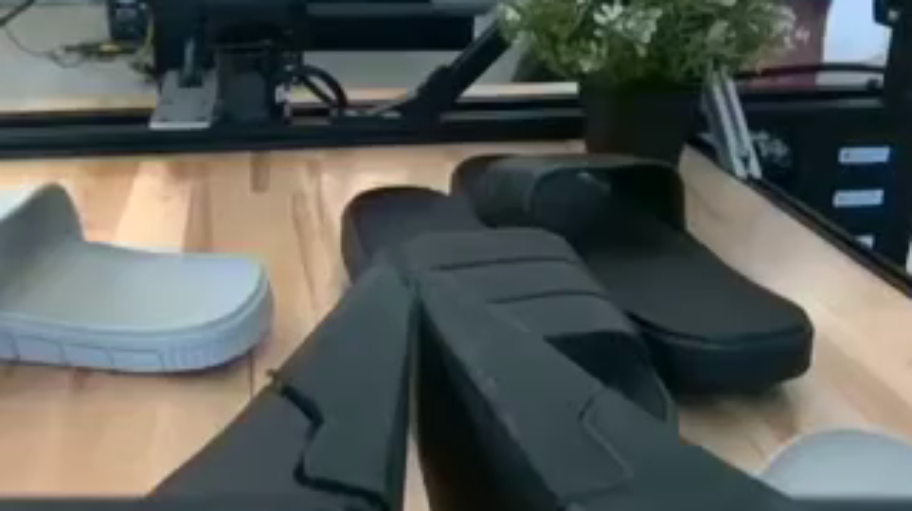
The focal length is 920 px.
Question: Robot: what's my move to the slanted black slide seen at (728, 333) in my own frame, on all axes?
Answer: 17.6 cm right / 17.0 cm down / 27.3 cm forward

